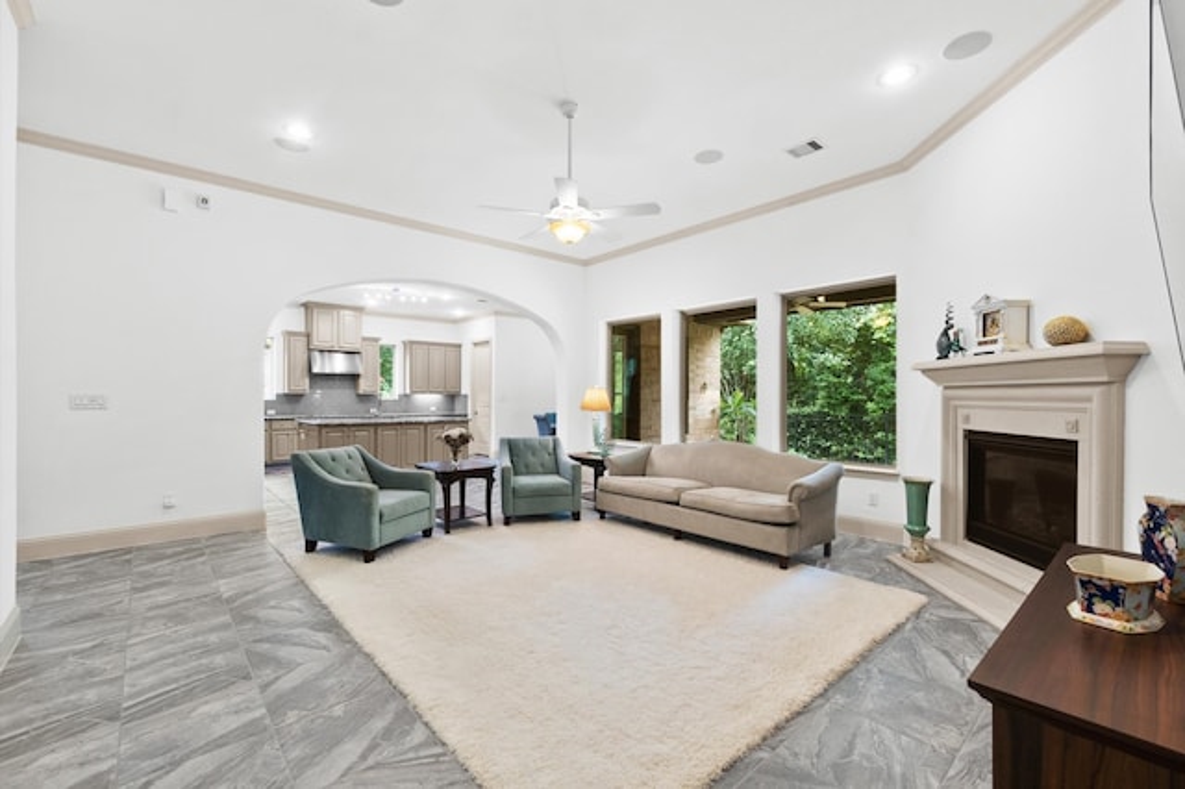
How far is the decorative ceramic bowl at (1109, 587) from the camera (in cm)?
111.3
